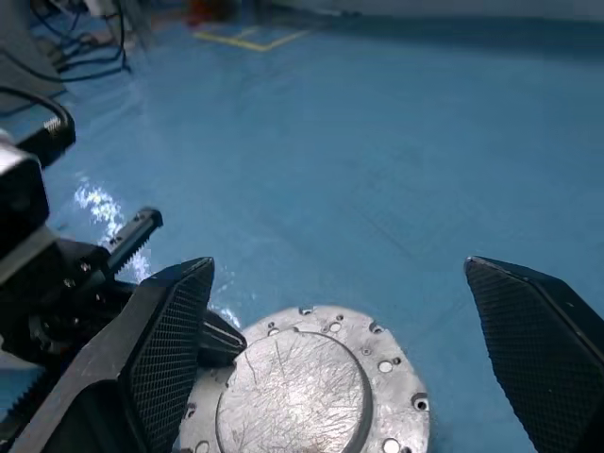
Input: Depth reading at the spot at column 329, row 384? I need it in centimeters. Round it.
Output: 13 cm
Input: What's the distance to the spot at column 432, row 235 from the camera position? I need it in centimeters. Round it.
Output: 25 cm
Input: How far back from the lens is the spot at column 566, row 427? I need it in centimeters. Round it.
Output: 6 cm
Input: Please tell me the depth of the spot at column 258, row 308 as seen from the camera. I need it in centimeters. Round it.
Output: 23 cm
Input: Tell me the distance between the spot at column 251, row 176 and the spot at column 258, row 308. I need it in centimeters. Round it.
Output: 14 cm
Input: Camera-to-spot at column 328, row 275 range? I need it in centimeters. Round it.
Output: 24 cm
